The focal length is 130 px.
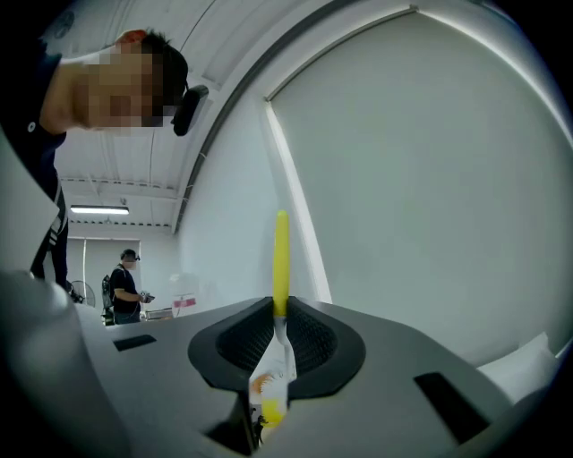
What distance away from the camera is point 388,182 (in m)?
0.367

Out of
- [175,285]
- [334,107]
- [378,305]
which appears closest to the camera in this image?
[378,305]

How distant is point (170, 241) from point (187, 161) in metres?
2.233

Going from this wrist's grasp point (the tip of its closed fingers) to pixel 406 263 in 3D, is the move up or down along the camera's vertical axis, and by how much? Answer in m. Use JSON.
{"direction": "down", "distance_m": 0.052}

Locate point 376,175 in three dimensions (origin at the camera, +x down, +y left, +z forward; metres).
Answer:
(-0.178, -0.303, 0.392)

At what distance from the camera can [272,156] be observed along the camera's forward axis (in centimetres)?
60.5

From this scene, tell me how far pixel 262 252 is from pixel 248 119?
86.9 centimetres

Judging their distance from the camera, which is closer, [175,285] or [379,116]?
[379,116]

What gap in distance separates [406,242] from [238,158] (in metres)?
0.937

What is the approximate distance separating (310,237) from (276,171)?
328 millimetres

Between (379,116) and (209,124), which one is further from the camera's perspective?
(209,124)

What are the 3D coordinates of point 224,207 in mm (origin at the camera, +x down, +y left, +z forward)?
(-143, 424, 862)

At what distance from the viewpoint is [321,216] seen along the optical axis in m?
0.526

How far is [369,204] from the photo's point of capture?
40.8cm

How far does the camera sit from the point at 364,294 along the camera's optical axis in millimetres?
393

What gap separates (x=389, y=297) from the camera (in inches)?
13.29

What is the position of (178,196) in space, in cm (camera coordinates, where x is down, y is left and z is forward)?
(-48.2, 163.4, 169.7)

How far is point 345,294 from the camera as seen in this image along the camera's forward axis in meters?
0.440

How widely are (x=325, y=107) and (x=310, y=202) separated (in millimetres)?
497

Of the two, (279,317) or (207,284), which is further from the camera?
(207,284)

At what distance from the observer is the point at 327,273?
49.4cm

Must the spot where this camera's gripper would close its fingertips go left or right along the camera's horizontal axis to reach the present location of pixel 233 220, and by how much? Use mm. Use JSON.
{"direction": "left", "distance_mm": 310}

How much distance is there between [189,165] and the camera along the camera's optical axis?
1.307 meters

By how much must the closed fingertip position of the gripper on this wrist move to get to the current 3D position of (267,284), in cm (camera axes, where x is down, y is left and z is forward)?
(18.5, 7.7, 44.2)

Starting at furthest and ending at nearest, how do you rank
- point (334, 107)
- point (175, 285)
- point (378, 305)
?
1. point (175, 285)
2. point (334, 107)
3. point (378, 305)

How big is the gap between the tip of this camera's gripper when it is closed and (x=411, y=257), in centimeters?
42.6

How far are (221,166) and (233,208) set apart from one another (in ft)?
1.462
